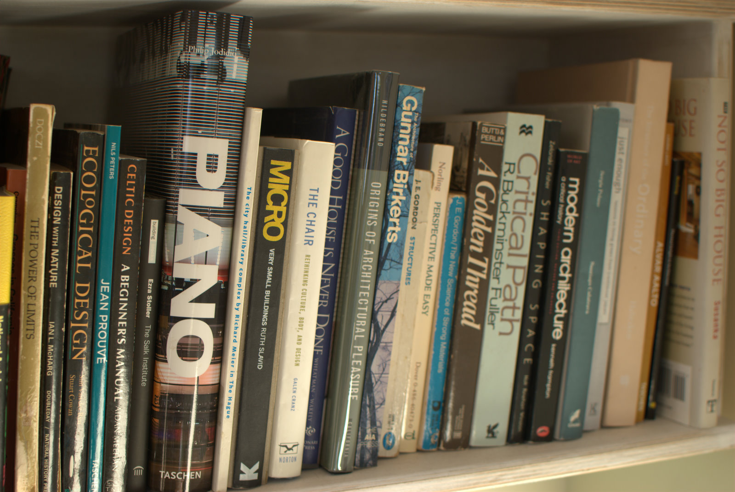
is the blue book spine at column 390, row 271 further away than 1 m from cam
No.
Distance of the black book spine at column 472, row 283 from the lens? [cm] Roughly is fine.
Roughly 57 cm.
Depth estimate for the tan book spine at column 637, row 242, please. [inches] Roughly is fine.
The camera is 24 in from the tan book spine at column 637, row 242.
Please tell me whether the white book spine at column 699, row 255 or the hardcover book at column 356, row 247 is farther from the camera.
The more distant is the white book spine.
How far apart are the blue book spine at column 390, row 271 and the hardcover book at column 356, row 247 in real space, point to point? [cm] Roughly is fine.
approx 3 cm
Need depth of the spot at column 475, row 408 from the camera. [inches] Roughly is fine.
Somewhere near 23 in.
